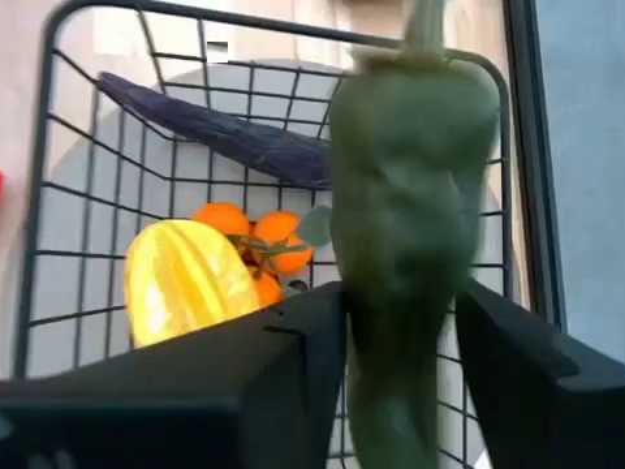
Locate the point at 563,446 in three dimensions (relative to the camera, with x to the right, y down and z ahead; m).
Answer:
(0.035, 0.030, 0.056)

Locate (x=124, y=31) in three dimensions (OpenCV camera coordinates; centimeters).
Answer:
(-13.1, -14.2, 30.4)

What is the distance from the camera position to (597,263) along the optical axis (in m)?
1.07

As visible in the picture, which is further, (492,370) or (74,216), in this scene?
(74,216)

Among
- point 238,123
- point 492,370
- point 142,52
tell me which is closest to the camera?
point 492,370

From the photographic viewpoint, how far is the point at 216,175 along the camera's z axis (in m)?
0.30

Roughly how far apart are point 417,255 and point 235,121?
197 millimetres

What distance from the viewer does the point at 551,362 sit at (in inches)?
2.41

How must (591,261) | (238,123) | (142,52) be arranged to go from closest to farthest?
(238,123) → (142,52) → (591,261)

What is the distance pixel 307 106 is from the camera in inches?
12.47

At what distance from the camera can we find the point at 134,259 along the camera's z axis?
0.696ft

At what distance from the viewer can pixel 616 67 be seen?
3.790 feet

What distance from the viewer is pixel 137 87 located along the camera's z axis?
244 mm

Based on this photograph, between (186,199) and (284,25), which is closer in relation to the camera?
(284,25)

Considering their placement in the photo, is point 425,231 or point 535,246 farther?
point 535,246

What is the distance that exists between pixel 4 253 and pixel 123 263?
2.82 inches

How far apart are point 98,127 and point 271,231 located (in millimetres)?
143

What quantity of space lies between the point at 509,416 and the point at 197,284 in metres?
0.17

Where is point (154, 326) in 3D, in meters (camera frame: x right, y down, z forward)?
(-0.075, 0.044, 0.207)

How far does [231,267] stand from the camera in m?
0.22

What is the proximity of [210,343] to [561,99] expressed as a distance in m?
1.30

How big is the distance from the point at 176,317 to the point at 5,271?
0.480 ft

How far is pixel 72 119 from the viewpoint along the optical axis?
29.3 centimetres
